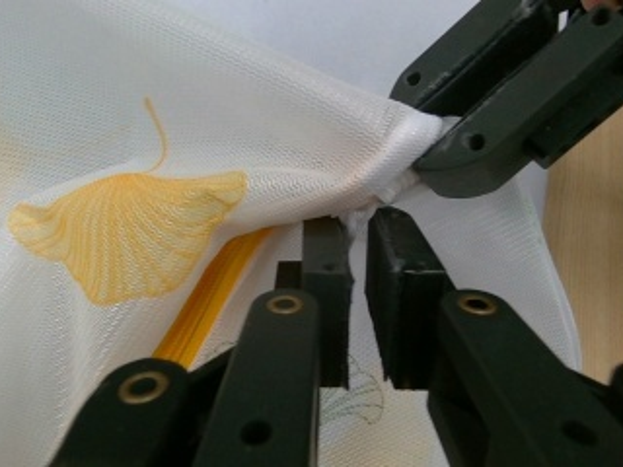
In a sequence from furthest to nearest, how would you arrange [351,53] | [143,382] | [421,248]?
[351,53] > [421,248] > [143,382]

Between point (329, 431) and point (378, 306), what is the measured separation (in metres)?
0.07

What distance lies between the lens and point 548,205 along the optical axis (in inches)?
8.46

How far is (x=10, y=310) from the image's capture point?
0.11 m

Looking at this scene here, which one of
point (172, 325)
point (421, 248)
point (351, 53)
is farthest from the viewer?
point (351, 53)

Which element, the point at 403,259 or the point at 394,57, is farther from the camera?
the point at 394,57

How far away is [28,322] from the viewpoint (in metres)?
0.11

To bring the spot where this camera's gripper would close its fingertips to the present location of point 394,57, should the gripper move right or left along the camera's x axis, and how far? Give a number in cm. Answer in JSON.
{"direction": "right", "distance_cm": 3.0}

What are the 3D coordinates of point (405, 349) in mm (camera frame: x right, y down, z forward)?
(17, 21, 75)

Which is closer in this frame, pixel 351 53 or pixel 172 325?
pixel 172 325

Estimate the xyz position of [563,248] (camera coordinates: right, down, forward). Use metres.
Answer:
(0.123, 0.007, 0.205)

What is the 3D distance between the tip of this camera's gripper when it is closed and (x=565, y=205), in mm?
163

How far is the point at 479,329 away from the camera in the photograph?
62 mm

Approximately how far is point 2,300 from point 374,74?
165 mm

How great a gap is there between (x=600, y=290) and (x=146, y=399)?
0.22m

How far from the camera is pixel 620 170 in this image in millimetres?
245

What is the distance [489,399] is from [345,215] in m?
0.06

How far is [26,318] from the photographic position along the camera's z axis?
0.11m

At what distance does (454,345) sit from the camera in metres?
0.06

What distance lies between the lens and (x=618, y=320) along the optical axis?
0.655 feet

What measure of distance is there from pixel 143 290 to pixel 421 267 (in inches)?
2.74

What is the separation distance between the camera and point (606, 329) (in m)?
0.19

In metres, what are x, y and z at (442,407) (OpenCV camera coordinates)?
(0.022, 0.029, 0.069)

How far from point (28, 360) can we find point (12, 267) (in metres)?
0.02

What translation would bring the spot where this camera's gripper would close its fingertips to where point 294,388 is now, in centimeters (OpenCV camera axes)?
(-1.2, 1.8, -5.8)

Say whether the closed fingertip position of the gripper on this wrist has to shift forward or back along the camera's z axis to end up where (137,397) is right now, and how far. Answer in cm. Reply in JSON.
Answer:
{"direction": "back", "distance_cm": 5.5}

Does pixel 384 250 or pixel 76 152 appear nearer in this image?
pixel 384 250
